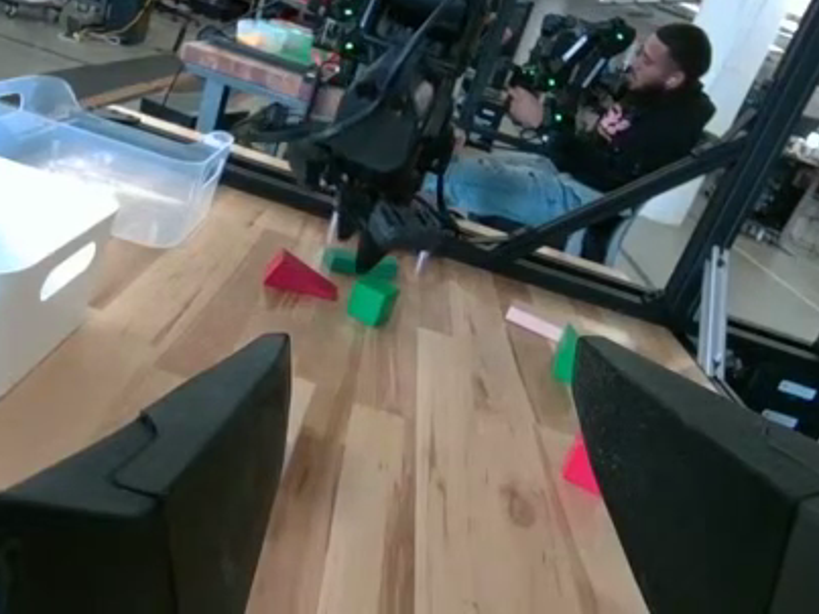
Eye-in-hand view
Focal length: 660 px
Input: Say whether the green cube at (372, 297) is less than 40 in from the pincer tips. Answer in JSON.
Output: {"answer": true}
